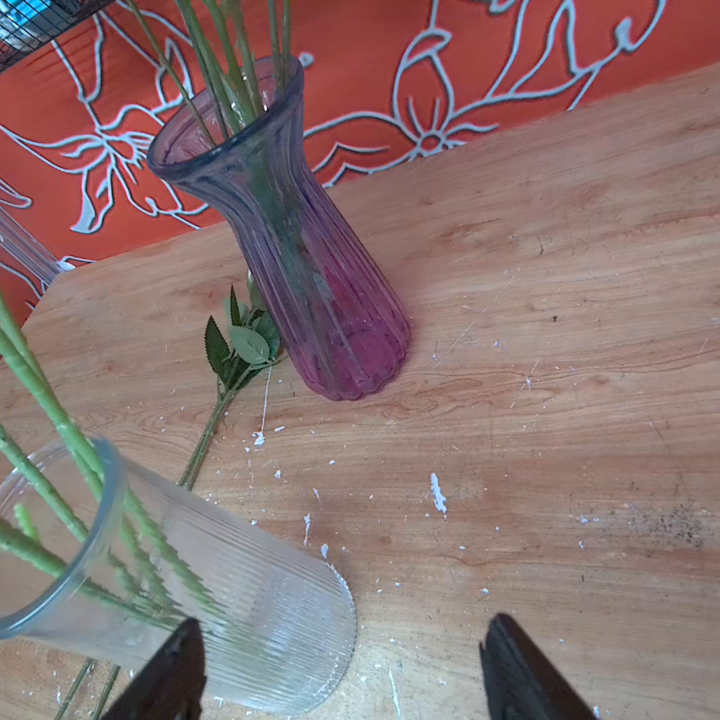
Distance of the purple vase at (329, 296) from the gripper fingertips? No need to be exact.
25 cm
